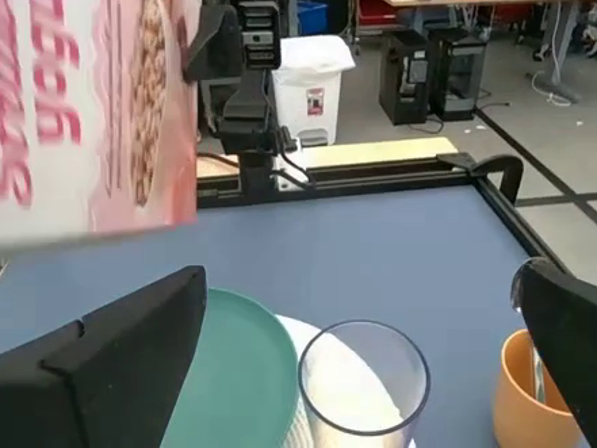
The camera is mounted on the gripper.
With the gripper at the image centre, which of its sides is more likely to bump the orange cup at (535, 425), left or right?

right

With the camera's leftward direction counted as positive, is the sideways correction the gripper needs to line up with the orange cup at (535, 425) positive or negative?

negative

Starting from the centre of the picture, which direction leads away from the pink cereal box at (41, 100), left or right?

right

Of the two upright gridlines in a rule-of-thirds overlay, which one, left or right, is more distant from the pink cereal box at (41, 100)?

right

